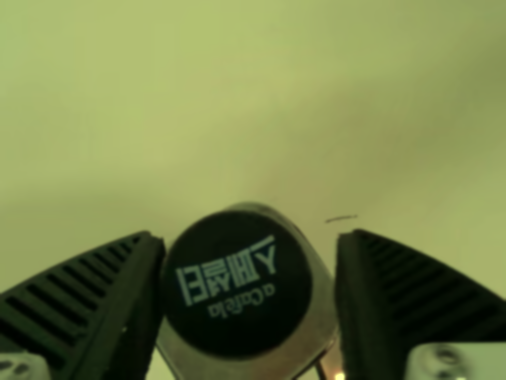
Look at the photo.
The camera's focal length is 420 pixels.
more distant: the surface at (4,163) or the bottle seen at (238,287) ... the surface at (4,163)
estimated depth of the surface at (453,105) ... 31.3 centimeters
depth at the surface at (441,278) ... 9.4 centimeters
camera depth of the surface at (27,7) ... 34.0 centimeters
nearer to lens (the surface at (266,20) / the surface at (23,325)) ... the surface at (23,325)
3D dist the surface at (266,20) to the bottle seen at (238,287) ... 28.4 centimeters
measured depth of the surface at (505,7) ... 34.5 centimeters
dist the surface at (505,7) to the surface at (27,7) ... 39.2 centimeters
